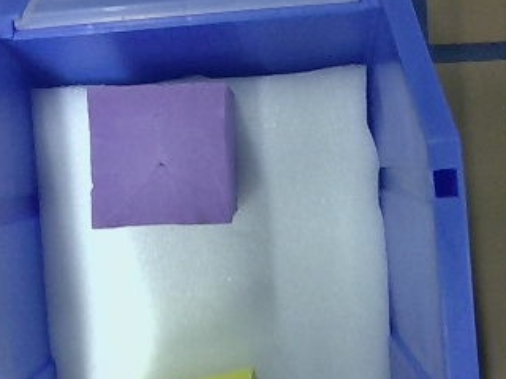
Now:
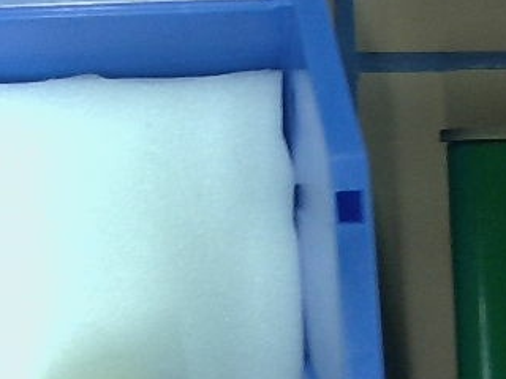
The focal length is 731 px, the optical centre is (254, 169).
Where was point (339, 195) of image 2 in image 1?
[436, 173]
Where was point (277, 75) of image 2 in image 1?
[362, 69]
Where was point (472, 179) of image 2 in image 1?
out of view
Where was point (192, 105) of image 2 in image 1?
[285, 100]
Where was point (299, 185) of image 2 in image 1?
[385, 168]
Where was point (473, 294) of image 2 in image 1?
out of view
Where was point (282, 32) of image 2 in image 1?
[368, 32]
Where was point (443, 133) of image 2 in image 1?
out of view
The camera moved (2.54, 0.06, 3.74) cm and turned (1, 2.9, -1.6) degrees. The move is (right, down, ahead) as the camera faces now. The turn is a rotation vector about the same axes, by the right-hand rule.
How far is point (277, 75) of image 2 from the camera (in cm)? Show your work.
In image 1: (362, 69)
Lens distortion: small
With the camera's turn undone = (362, 69) rotated by (-1, -2.9, 1.6) degrees = (327, 85)
Shift in x = 327 - 277 = 50 px
Pixels from centre = 327 - 254 = 73 px
Depth = (focal length * move right - pixels from centre * move ahead) / shift = (731 * 2.54 - 73 * 3.74) / 50 = (1856.74 - 273.02) / 50 = 1583.72 / 50 = 31.7 cm
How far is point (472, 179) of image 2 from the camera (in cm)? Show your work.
In image 1: out of view, so can't triangulate
Depth ~ 28.8 cm
